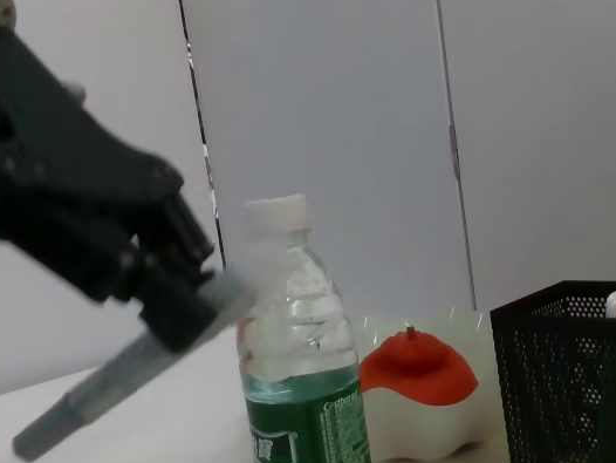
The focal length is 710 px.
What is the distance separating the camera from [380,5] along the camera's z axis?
654 mm

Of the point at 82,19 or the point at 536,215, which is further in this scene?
the point at 82,19

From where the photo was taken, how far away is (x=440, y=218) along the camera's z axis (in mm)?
641

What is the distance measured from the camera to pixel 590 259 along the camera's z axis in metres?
0.533

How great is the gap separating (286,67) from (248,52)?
70 mm

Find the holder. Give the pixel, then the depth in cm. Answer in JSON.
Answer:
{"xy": [606, 414], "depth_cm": 29.9}

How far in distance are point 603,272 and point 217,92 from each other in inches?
20.78

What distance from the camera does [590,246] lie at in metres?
0.531

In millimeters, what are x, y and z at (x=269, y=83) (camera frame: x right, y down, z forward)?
(-42, -165, 801)

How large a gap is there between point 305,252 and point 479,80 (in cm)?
30.6

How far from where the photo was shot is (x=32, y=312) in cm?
80.4

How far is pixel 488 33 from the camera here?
56.9cm

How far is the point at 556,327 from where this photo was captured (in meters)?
0.310

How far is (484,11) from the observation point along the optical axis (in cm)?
56.9

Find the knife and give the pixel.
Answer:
[102, 390]

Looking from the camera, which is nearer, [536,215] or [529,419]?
[529,419]

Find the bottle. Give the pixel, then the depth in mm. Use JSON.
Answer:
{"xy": [300, 395], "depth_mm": 332}

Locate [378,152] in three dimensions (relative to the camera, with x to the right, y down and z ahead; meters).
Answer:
(0.069, -0.076, 0.688)

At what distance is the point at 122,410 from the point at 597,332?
1.523 ft

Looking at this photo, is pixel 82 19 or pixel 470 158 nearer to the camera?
pixel 470 158
